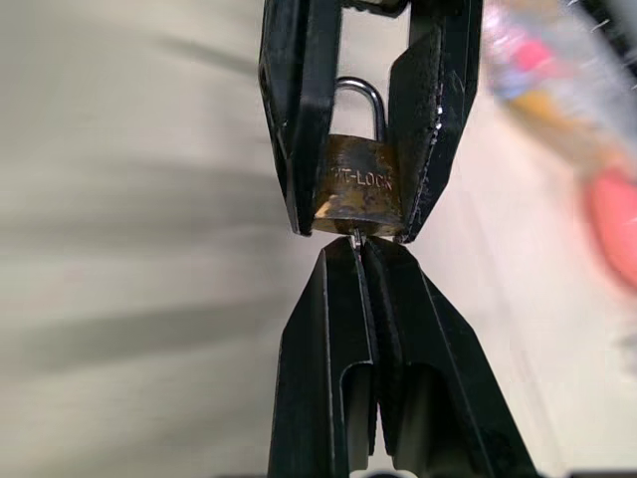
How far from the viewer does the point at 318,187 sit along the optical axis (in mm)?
90

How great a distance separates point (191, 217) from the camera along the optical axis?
153 millimetres

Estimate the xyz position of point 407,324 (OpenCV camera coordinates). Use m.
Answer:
(0.015, 0.014, 0.064)

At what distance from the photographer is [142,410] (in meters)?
0.12

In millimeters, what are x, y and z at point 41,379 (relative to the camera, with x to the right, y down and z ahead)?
(-76, 40, 110)

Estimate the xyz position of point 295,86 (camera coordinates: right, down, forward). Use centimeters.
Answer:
(-0.4, -3.0, 7.8)

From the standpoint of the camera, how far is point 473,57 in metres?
0.09

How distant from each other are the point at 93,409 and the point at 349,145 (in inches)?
4.09

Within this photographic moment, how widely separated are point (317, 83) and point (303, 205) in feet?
0.09

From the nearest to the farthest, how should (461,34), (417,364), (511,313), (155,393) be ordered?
(417,364), (461,34), (155,393), (511,313)

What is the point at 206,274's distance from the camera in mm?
147

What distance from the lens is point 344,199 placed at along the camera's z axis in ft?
0.30

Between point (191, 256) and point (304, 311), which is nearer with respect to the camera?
point (304, 311)

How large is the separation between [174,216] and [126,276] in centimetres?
2.9

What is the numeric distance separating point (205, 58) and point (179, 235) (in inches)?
3.80

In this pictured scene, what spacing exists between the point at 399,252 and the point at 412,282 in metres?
0.01

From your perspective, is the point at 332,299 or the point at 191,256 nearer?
the point at 332,299

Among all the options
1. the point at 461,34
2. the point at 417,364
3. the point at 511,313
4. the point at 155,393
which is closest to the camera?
the point at 417,364

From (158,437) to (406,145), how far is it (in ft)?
0.36

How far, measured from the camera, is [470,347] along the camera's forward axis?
63mm

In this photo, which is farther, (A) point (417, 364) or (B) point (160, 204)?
(B) point (160, 204)

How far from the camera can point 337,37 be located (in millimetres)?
76

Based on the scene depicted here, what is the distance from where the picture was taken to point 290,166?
3.29 inches
